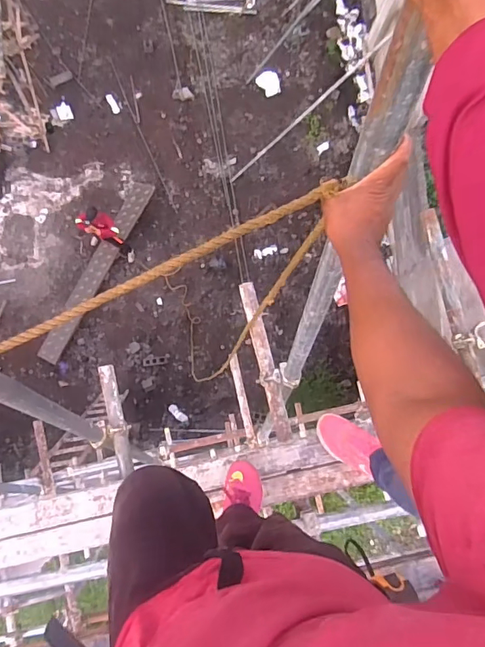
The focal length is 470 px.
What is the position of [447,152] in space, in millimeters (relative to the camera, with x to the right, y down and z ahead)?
(156, -130, 377)

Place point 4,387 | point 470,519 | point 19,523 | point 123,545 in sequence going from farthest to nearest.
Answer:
point 19,523, point 4,387, point 123,545, point 470,519

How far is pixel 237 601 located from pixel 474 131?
446 mm

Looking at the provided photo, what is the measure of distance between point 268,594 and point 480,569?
252mm

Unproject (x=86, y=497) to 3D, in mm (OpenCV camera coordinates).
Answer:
(-481, 537, 1392)

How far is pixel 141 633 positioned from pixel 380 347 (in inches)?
16.88

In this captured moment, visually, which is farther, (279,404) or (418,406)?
(279,404)

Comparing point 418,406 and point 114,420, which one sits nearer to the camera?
point 418,406

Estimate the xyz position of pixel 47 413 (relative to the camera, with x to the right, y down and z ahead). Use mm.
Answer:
(-433, 201, 1004)

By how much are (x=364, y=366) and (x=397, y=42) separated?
0.311 m

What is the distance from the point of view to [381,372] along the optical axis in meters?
0.457

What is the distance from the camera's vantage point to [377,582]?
24.81 inches

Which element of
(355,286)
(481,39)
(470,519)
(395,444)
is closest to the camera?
(470,519)

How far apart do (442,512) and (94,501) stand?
1306 mm

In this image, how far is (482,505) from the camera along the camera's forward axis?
287 mm

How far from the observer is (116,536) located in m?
0.708

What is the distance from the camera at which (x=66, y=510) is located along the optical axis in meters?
1.383

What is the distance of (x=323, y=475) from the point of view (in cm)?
148.5

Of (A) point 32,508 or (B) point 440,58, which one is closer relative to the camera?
(B) point 440,58

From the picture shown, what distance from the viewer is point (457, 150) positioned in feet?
1.215

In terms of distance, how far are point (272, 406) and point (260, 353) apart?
0.181 metres

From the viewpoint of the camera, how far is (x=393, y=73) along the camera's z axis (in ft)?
1.622

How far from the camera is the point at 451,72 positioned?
14.52 inches
